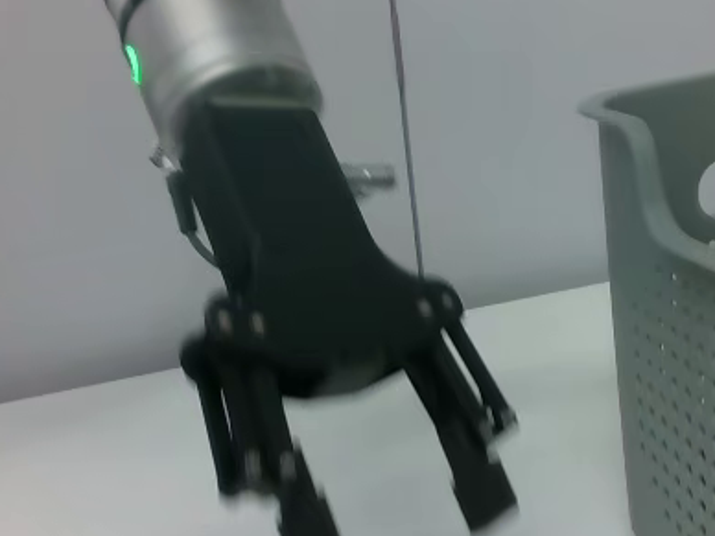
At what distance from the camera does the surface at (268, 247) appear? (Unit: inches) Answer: ~15.2 inches
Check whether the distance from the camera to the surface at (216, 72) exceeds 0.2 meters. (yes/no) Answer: yes
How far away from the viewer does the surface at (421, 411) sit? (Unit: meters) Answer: ~0.659 meters
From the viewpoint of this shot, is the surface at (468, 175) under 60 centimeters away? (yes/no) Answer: no
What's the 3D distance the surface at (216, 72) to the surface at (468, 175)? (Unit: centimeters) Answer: ~43.0 centimeters
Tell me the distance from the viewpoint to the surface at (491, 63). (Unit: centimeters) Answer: ~80.3 centimeters
